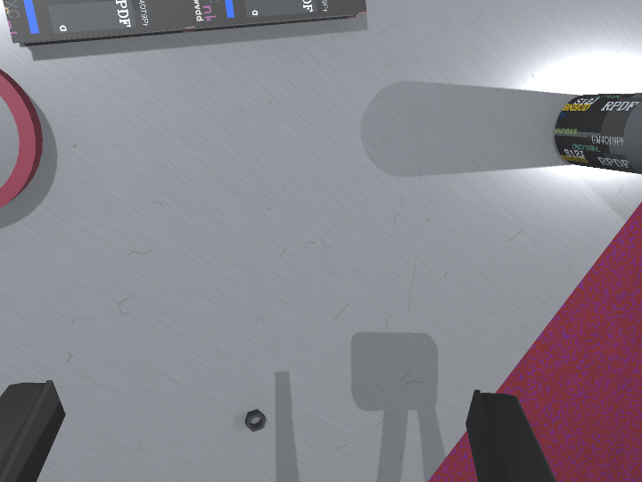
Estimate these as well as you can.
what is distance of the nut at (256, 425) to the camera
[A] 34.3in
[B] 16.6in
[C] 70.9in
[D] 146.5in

B

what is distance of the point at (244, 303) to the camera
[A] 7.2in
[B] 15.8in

B

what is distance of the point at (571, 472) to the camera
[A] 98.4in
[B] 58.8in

B

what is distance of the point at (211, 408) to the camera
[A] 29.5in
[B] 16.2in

B

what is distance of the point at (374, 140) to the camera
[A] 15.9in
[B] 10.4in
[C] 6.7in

A

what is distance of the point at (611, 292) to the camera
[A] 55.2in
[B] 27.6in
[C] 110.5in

A

